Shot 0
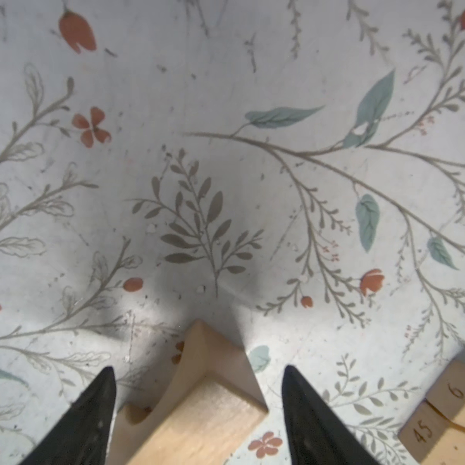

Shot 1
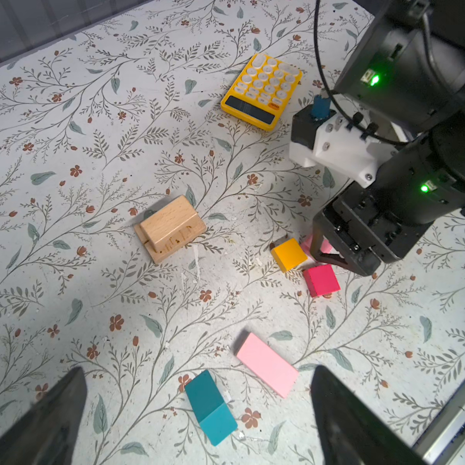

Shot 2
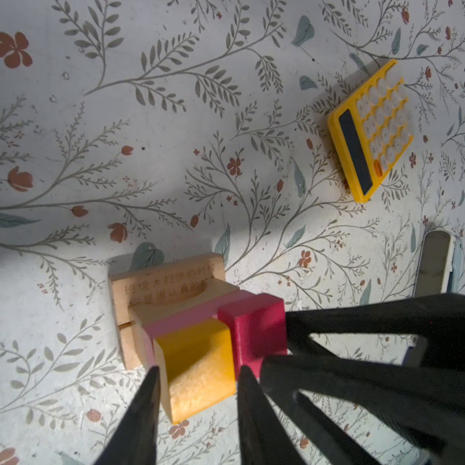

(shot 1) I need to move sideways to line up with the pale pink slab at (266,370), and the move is 3 inches right.
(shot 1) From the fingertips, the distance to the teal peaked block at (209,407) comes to 7 inches.
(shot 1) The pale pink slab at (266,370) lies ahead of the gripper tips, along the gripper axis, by 5 inches.
